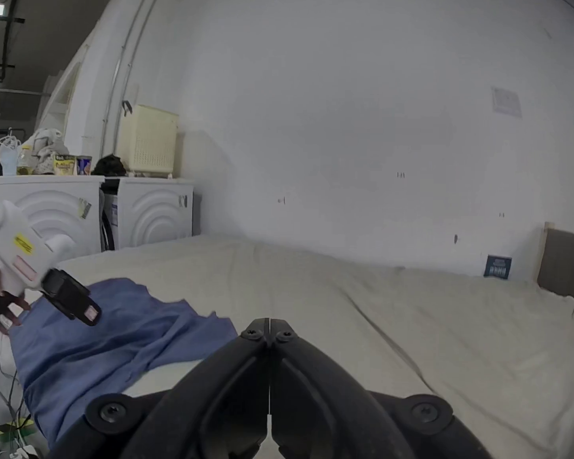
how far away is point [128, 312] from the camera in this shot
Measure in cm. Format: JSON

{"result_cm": 40.2}

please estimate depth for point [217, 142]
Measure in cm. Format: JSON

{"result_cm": 143.1}

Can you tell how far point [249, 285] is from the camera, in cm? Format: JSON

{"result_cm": 66.9}

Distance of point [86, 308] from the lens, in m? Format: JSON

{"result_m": 0.229}

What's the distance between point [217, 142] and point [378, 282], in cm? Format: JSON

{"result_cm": 131.3}

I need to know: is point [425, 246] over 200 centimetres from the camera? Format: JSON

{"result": false}

